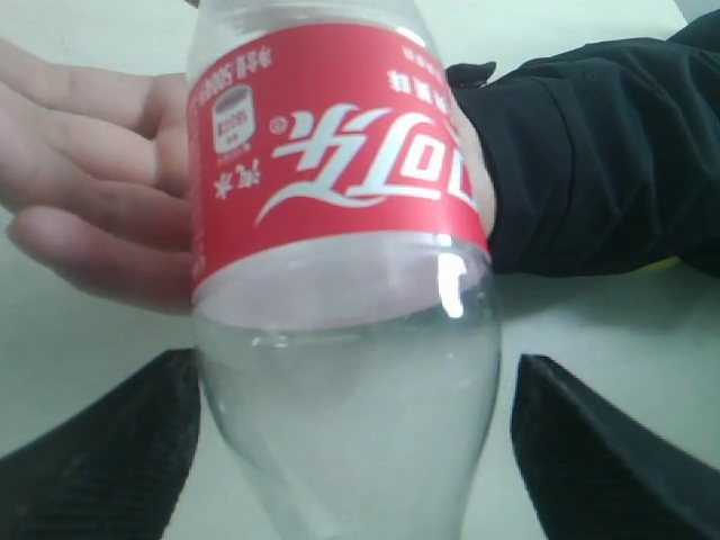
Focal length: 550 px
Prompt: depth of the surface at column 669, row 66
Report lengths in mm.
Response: Around 273 millimetres.

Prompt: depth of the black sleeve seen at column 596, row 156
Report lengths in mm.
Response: Around 247 millimetres.

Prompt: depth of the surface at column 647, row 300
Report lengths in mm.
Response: Around 367 millimetres.

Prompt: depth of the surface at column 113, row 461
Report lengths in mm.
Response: Around 80 millimetres.

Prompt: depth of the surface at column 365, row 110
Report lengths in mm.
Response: Around 108 millimetres.

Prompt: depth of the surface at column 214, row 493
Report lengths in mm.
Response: Around 206 millimetres.

